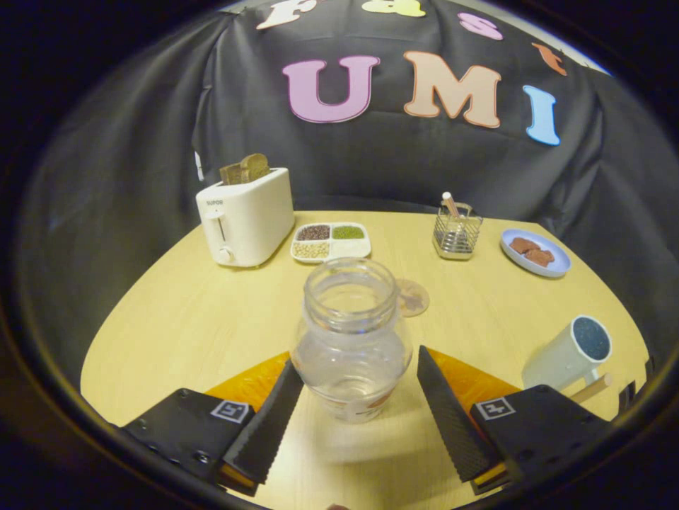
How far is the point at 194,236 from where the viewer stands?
507 mm

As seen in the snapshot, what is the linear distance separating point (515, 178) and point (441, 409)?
0.89 m

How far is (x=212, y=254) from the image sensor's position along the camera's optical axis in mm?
372

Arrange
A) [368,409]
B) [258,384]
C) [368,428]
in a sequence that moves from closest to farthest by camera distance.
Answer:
[258,384] → [368,409] → [368,428]

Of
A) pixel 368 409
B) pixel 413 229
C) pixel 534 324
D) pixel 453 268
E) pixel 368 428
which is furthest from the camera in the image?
pixel 413 229

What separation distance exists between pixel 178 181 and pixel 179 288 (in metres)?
0.53

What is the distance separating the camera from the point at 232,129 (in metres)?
0.59

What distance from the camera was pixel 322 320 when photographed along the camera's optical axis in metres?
0.09

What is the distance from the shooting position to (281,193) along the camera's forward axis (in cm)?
43.4

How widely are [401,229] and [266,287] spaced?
32.7 centimetres

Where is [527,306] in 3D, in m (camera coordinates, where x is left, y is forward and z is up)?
(-0.319, 0.292, -0.099)

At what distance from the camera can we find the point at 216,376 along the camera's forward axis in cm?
21.4

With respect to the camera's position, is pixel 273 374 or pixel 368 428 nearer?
pixel 273 374

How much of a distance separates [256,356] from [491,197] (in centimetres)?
85.6

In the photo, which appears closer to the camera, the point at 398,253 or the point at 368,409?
the point at 368,409

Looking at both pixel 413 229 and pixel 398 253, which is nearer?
pixel 398 253

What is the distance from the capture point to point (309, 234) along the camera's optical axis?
48.2 centimetres

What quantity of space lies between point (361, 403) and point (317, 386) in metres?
0.03

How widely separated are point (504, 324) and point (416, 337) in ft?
0.48

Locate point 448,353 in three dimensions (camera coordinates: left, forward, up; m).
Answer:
(-0.131, 0.240, -0.140)

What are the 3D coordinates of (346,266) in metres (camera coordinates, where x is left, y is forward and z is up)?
(-0.003, 0.106, -0.006)

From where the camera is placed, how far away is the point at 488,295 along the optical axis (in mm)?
324

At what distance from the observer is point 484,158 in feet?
1.97
